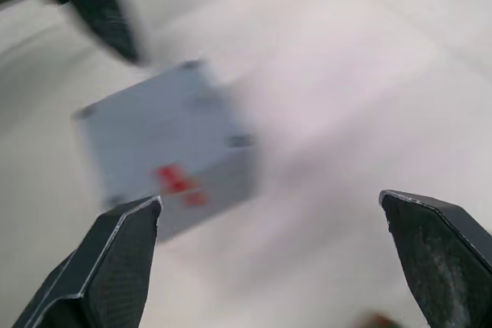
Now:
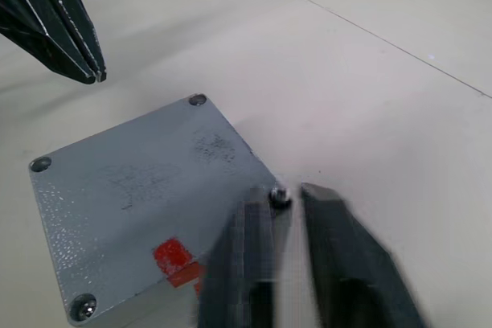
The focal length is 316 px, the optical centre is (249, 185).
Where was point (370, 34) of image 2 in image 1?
out of view
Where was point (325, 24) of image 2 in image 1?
out of view
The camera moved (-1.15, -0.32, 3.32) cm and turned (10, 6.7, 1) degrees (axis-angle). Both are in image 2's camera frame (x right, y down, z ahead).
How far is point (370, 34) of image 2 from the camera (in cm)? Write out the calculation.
Same point in image 1: out of view, so can't triangulate
Depth ~ 26.7 cm
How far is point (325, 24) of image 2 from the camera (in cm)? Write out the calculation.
Same point in image 1: out of view, so can't triangulate
Depth ~ 27.8 cm
